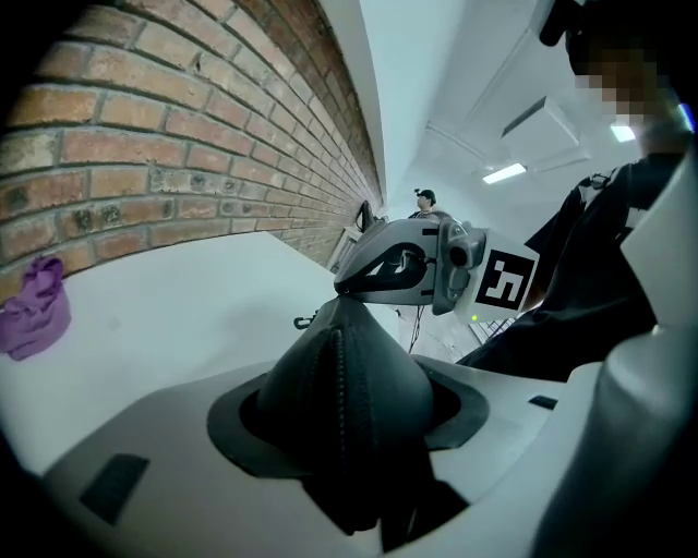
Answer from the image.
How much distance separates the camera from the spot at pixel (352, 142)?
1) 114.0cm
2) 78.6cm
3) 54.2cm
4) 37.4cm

2

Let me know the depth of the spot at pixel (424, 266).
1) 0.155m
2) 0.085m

1

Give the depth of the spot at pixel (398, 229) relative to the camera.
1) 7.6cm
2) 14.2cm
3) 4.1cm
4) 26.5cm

2

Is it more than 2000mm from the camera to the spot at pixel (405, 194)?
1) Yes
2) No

1

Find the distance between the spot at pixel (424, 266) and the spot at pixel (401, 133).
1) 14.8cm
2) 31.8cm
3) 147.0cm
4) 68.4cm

3

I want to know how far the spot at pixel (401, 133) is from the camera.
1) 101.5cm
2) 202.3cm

1

